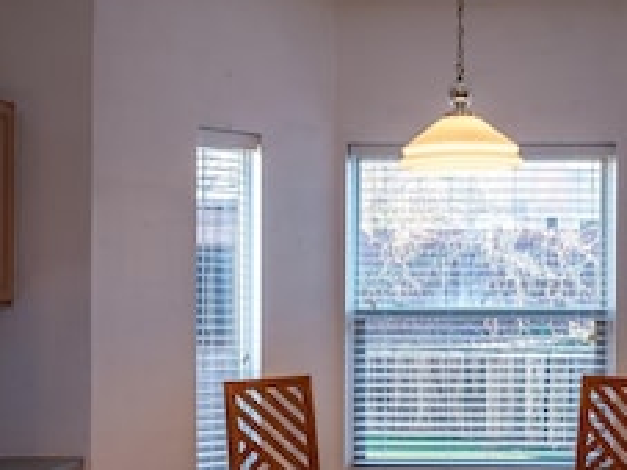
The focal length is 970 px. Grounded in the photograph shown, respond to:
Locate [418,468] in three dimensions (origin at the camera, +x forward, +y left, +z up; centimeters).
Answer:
(431, -48, -106)

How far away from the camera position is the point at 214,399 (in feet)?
13.7

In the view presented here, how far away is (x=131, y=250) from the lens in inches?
157

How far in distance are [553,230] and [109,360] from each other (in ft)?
6.53

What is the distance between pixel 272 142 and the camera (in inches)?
170

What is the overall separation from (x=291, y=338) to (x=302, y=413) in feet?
1.22

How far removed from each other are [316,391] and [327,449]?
27cm

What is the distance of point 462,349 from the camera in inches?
172

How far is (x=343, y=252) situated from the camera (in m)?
4.45

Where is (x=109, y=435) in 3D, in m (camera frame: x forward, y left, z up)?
(3.88, 0.78, -0.78)

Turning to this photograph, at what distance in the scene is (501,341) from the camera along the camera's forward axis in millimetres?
4342

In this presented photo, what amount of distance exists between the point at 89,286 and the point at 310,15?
1.55 m

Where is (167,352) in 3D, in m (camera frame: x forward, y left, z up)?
(4.03, 0.58, -0.48)

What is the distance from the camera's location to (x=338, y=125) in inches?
176

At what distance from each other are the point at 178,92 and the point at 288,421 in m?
1.42

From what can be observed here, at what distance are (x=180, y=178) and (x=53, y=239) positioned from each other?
549 mm

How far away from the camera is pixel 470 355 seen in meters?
4.36

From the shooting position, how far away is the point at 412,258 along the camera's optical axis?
4.42 m
